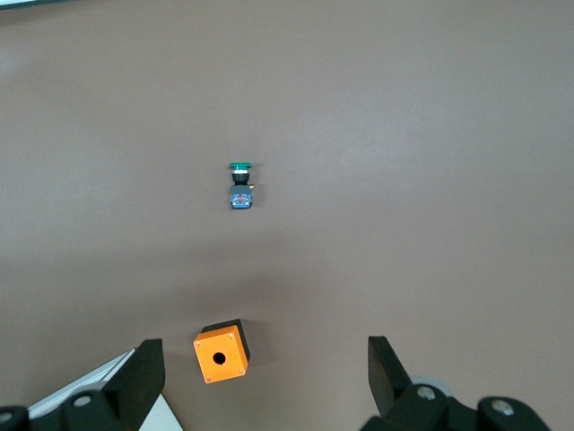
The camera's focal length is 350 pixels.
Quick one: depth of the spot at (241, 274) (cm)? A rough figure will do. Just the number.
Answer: 63
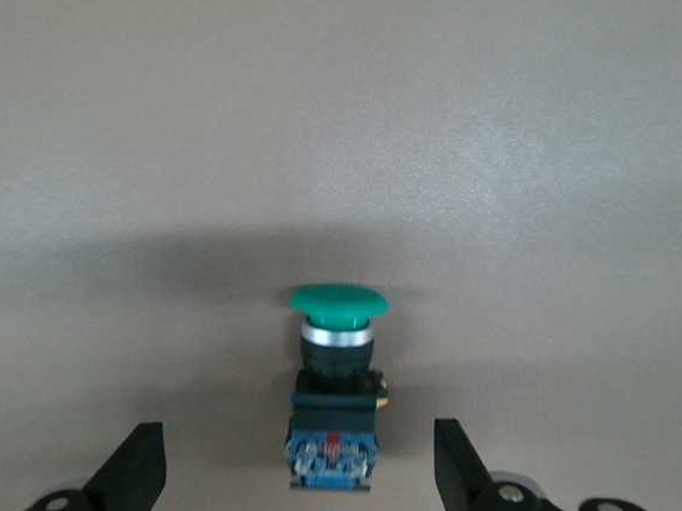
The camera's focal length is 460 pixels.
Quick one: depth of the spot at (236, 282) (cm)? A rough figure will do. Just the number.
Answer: 20
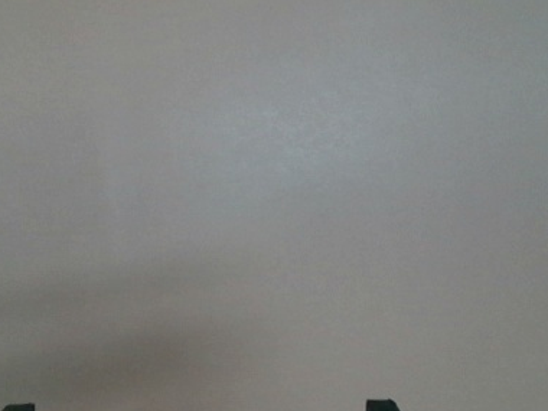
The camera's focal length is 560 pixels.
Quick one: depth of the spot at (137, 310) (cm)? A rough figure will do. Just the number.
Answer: 61
